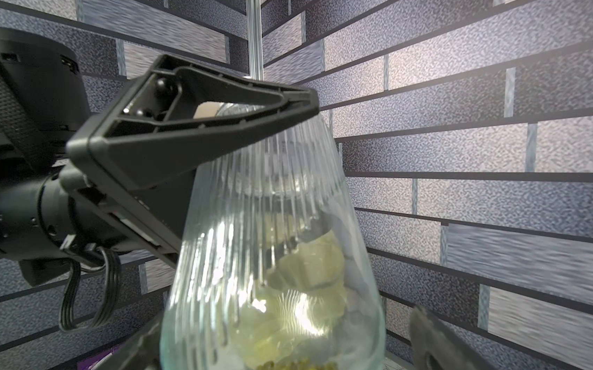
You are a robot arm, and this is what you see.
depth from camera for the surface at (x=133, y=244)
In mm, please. 131 mm
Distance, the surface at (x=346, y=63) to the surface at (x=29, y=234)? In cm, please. 61.8 cm
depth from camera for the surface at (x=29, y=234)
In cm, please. 13.2 cm
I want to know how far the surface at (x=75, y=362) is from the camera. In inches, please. 20.2 in
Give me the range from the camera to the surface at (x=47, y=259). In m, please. 0.144 m
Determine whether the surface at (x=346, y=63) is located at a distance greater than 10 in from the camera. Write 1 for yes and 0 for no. 1
